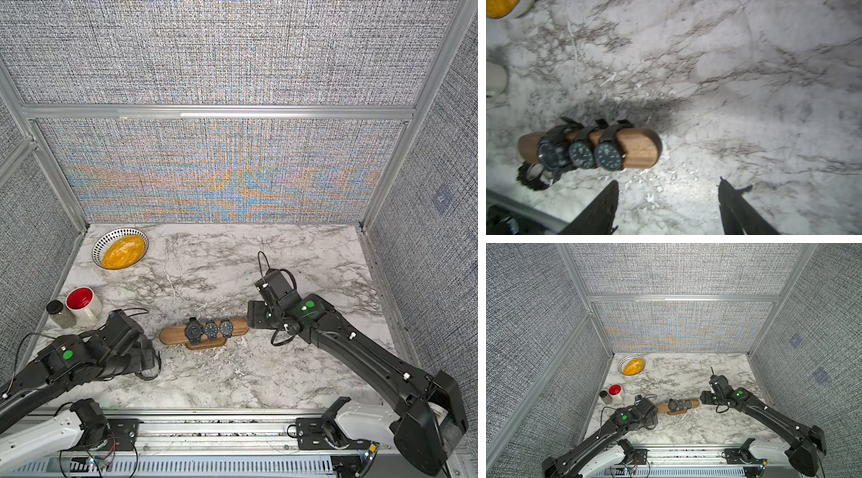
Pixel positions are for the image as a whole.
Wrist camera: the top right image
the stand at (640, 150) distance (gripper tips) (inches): 3.3
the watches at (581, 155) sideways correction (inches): 5.0 left
